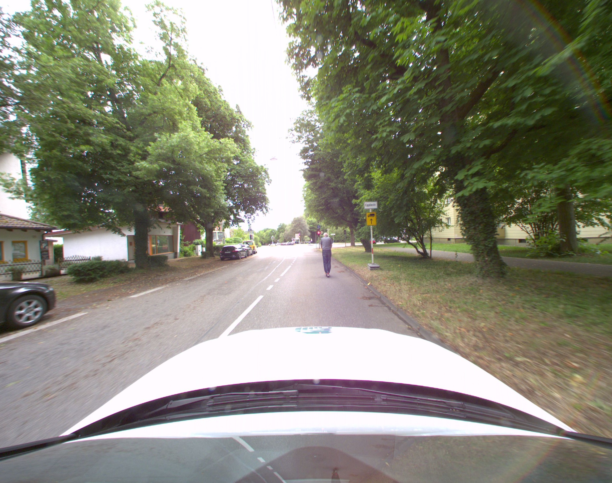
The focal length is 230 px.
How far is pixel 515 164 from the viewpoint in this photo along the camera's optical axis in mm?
5240

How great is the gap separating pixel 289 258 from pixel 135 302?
15750 millimetres

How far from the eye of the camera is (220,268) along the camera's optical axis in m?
14.0

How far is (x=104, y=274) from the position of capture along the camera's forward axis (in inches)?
400

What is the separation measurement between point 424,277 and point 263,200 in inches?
696

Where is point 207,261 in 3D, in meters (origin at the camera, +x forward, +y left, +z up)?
(20.29, 9.12, -1.87)

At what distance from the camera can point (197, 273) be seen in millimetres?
11839

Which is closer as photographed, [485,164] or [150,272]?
[485,164]

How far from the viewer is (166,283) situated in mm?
9141

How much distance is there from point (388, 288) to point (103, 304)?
761 centimetres

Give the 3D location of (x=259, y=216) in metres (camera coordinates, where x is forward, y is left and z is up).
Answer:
(22.54, 5.01, 2.32)

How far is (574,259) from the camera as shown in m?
9.33

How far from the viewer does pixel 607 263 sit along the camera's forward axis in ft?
26.5

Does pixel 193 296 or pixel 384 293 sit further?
pixel 193 296

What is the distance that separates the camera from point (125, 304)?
19.9ft

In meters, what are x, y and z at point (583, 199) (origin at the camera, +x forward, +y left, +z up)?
(3.11, -3.71, 0.55)

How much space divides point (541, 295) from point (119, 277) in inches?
567

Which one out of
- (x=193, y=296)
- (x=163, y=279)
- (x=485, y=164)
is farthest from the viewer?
(x=163, y=279)

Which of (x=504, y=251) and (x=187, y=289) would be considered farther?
(x=504, y=251)

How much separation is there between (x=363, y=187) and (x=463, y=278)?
198 inches

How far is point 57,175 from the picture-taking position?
8555 millimetres

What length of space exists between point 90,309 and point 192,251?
2617cm

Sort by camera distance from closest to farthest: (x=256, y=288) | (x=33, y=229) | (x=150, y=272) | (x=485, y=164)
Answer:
1. (x=485, y=164)
2. (x=256, y=288)
3. (x=150, y=272)
4. (x=33, y=229)
